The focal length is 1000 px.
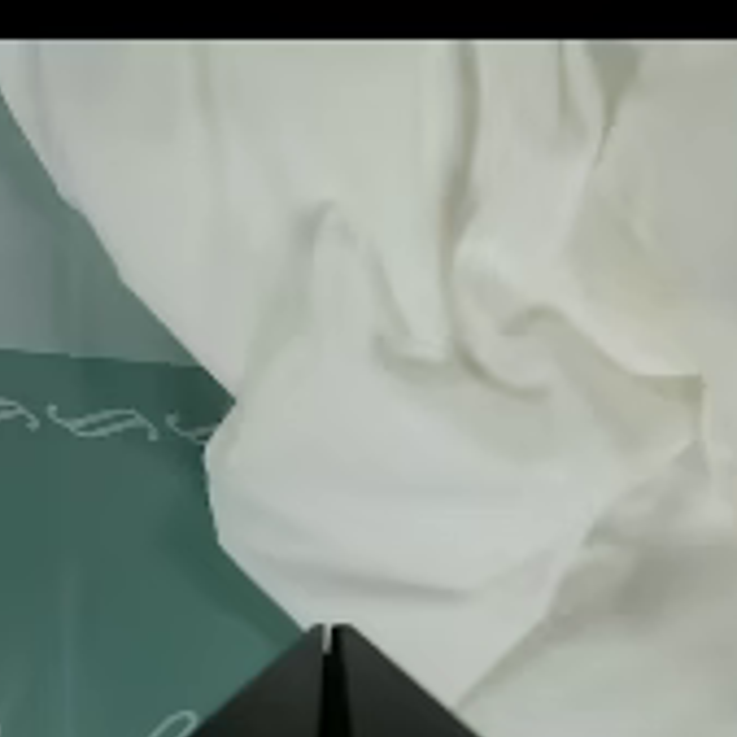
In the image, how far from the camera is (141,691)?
321mm

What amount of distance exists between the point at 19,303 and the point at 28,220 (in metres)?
0.024

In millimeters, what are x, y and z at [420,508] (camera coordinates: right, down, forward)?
(16, 42, 297)

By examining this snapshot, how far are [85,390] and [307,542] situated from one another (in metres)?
0.082

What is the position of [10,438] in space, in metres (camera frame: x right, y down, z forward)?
(-0.110, 0.021, 0.301)

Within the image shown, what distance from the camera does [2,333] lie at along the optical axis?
0.966ft

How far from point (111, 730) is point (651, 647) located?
0.591ft

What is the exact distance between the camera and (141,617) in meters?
0.317

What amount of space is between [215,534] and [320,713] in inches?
6.32

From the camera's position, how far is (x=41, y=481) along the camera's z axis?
0.305 meters

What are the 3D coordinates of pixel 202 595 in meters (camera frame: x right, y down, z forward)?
(-0.054, 0.073, 0.316)

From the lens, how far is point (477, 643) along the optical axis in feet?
1.002

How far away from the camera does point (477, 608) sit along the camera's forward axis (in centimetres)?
30.6

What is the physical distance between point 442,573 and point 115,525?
0.340 ft

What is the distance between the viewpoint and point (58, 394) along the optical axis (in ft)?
0.983

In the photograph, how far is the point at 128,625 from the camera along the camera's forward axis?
12.47 inches

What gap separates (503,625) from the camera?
306 mm

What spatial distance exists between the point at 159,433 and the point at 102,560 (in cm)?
4.7
